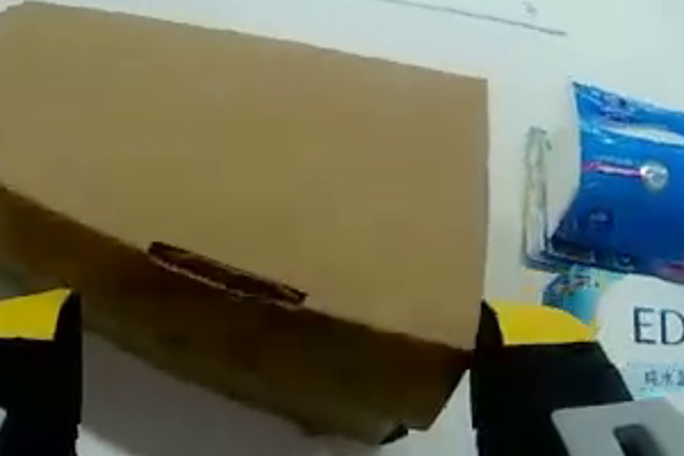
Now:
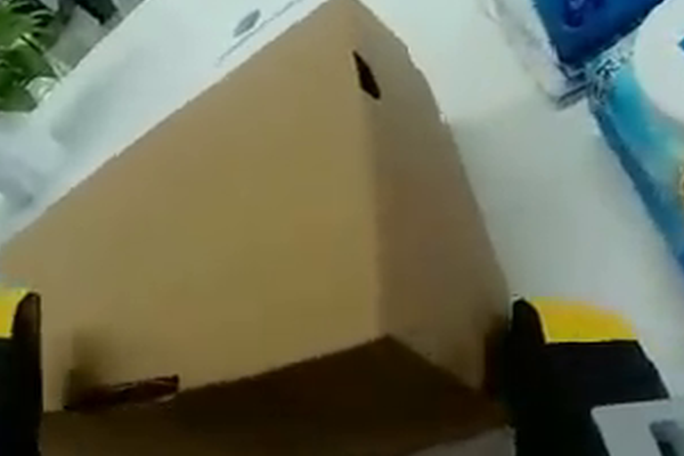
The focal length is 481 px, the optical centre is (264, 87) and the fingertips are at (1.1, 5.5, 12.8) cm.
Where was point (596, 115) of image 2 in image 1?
[550, 297]
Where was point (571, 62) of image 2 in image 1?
[555, 244]
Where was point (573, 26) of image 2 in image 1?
[579, 227]
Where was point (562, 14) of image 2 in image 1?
[580, 216]
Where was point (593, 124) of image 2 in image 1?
[541, 298]
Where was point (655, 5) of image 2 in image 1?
[637, 270]
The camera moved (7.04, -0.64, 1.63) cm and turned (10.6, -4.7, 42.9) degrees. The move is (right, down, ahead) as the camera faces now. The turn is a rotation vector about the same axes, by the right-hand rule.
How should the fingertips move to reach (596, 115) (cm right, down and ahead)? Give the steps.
Same point in image 1: (550, 297)
Lens distortion: too large to triangulate
Depth ≈ 14.3 cm
Right of the camera ≈ 12.0 cm
Down from the camera ≈ 1.0 cm
From the fingertips = (right, down, depth) − fingertips = (12.0, 1.0, 14.3) − (1.1, 5.5, 12.8) = (10.9, -4.5, 1.5) cm
Between the fingers? no
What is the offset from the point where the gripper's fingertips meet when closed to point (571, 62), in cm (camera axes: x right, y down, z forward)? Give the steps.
Same point in image 1: (555, 244)
Lens distortion: too large to triangulate
Depth ≈ 17.9 cm
Right of the camera ≈ 13.4 cm
Down from the camera ≈ -1.1 cm
From the fingertips = (right, down, depth) − fingertips = (13.4, -1.1, 17.9) − (1.1, 5.5, 12.8) = (12.3, -6.6, 5.1) cm
Between the fingers? no
